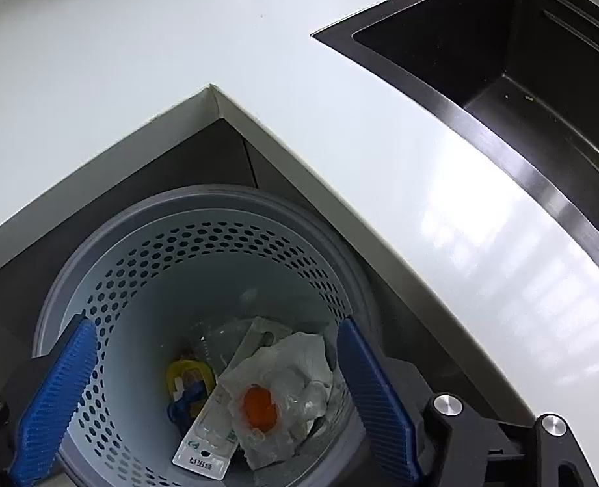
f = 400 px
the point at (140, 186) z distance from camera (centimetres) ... 31.1
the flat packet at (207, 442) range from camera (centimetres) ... 36.1
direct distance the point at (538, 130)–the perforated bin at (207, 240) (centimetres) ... 48.4
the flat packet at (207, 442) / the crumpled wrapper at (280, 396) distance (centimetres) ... 8.8
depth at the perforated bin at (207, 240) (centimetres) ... 36.3
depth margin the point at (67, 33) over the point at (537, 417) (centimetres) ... 20.7
